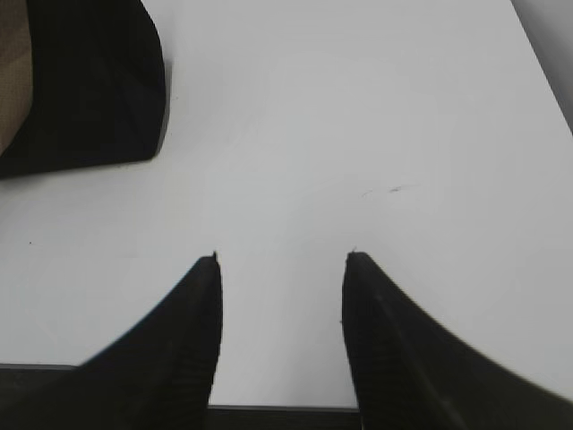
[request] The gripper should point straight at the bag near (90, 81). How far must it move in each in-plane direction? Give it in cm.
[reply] The end effector points straight at the bag near (90, 81) after shifting 14.5 cm to the left and 1.4 cm up.
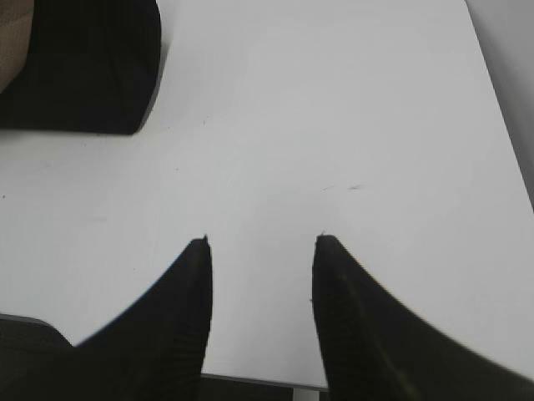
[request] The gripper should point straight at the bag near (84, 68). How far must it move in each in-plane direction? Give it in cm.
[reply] The end effector points straight at the bag near (84, 68) after shifting 14.8 cm to the left and 1.9 cm up.
